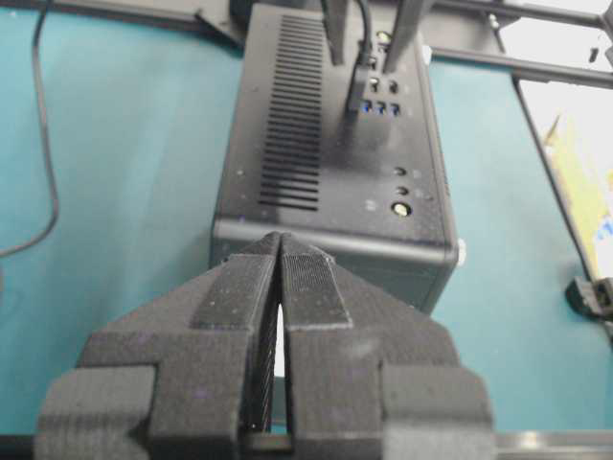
As the crow flies, the surface at (385, 256) to the surface at (166, 346) is 20.7 centimetres.
As the crow flies, the surface at (195, 120) to the surface at (311, 149) is 32.1 centimetres.
As the crow flies, the surface at (329, 122) to the surface at (25, 84) is 41.1 centimetres.
